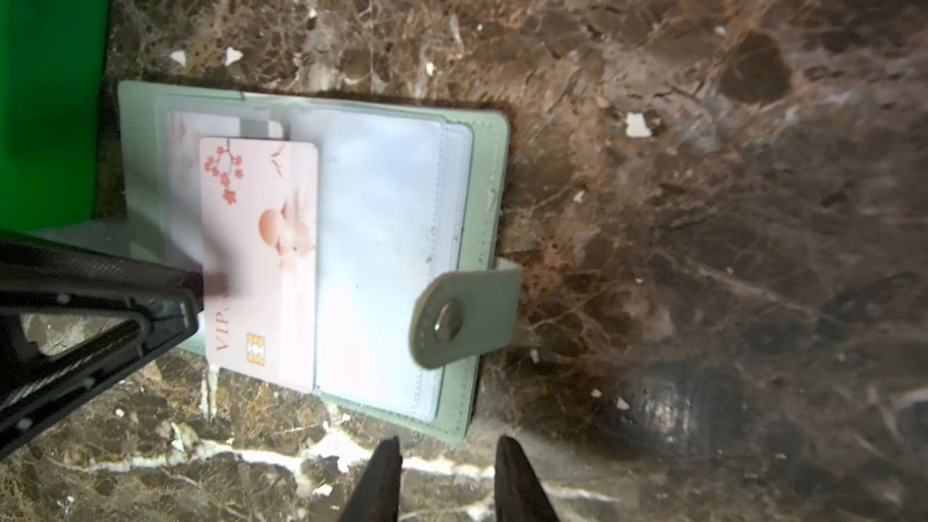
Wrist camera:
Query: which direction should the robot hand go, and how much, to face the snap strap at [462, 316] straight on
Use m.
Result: right by 0.005 and up by 0.035
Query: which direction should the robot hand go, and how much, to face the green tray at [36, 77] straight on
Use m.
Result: left by 0.155 and up by 0.079
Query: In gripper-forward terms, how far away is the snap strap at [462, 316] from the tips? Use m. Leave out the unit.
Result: 0.010
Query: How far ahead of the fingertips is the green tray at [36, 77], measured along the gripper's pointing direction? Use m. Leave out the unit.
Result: 0.095
